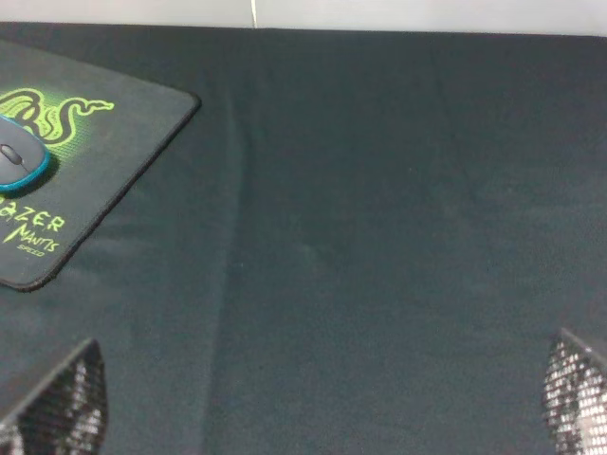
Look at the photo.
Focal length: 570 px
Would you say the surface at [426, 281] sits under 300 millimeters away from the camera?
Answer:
no
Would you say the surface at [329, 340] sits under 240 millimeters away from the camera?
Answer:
no
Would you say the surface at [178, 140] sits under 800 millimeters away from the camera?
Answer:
yes
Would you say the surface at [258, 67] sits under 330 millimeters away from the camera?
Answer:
no
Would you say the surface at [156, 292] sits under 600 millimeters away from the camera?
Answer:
yes
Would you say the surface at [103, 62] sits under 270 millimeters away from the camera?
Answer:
no
